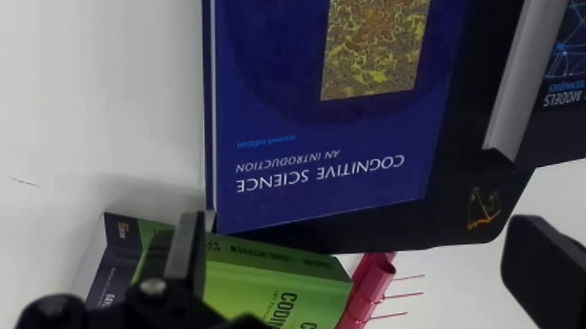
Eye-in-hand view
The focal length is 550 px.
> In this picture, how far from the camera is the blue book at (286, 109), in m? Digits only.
0.375
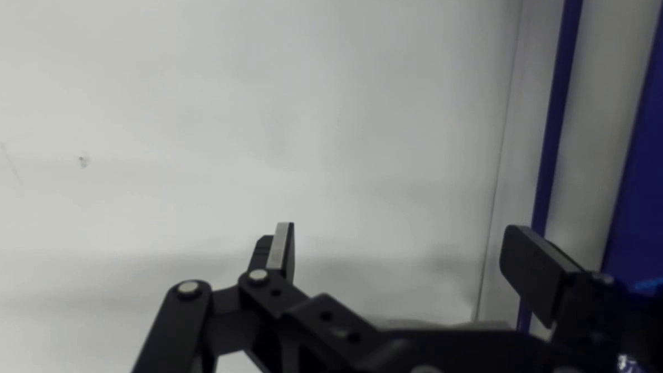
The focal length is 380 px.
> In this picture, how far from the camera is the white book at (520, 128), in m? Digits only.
0.188
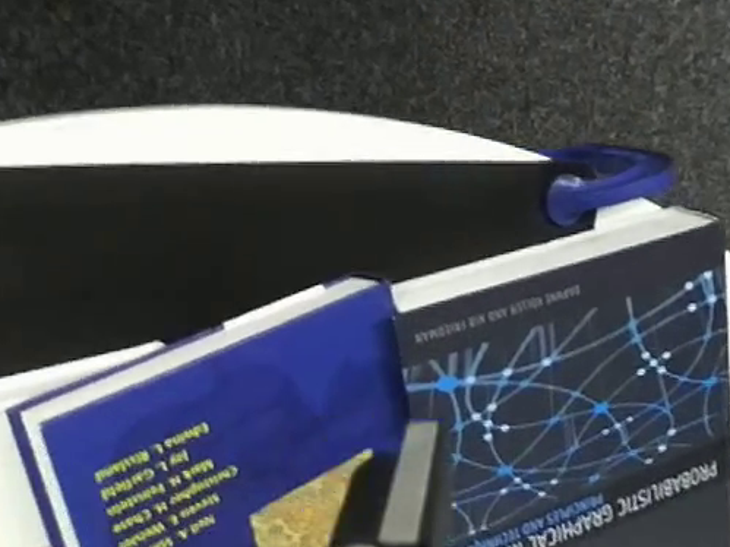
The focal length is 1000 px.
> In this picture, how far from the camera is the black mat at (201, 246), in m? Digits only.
0.507
